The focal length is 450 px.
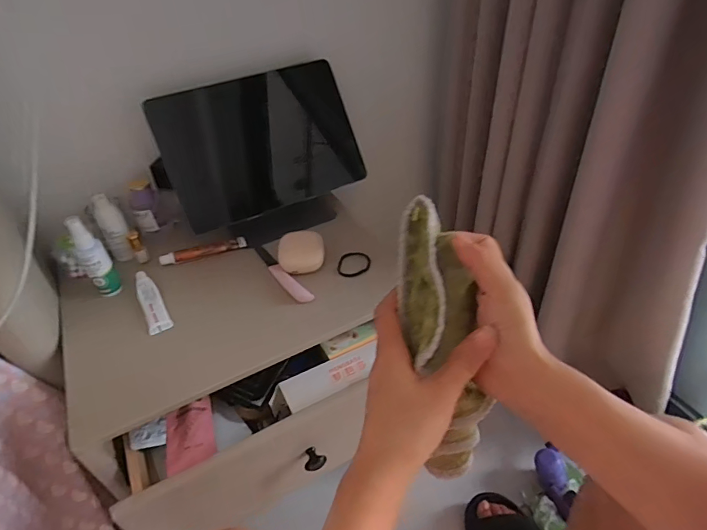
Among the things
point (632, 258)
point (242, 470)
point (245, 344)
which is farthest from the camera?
point (632, 258)

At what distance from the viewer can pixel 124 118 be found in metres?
0.602

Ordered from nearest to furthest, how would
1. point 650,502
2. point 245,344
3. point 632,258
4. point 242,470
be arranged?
point 650,502 < point 242,470 < point 245,344 < point 632,258

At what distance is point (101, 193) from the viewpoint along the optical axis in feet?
2.043

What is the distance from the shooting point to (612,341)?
81.8cm

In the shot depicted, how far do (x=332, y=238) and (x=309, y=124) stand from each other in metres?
0.197

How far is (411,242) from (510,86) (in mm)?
421

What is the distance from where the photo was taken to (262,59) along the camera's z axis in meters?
0.670

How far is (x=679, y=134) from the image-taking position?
21.88 inches

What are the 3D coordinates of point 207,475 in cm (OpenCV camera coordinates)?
(-17.1, 24.7, 52.4)

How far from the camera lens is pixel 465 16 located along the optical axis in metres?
0.682

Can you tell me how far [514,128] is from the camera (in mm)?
680

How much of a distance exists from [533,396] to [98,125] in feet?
1.973

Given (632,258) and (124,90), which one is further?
(632,258)

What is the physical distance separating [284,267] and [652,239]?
1.776 ft

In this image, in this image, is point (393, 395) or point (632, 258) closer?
point (393, 395)

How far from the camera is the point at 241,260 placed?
0.661 meters

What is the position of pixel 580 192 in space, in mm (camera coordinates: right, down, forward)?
(319, -102, 629)

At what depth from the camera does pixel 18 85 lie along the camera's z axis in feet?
1.694

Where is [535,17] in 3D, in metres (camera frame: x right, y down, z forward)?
(0.236, -0.322, 0.581)

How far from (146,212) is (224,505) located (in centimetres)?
42.3

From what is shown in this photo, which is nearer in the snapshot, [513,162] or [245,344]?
[245,344]

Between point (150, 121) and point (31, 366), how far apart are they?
1.146ft
